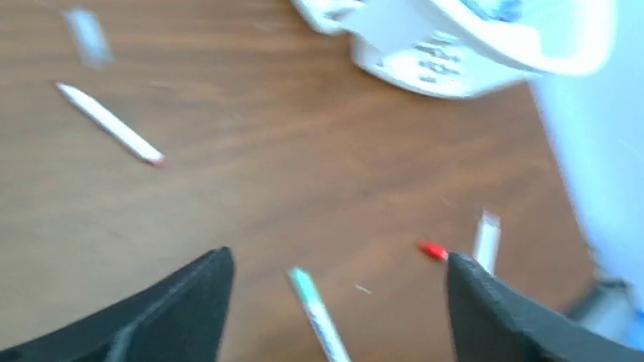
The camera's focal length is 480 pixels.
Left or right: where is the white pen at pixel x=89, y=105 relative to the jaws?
I'm going with left.
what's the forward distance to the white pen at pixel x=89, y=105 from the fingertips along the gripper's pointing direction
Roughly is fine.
19 centimeters more.
